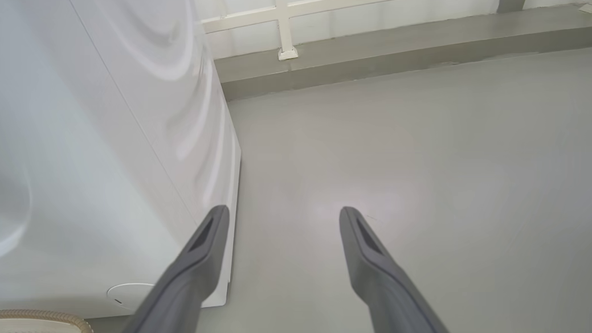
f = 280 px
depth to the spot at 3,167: 0.244 m
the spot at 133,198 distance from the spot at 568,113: 1.013 m
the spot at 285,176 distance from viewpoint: 0.708 m
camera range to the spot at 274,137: 0.846 m
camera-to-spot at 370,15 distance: 1.180 m
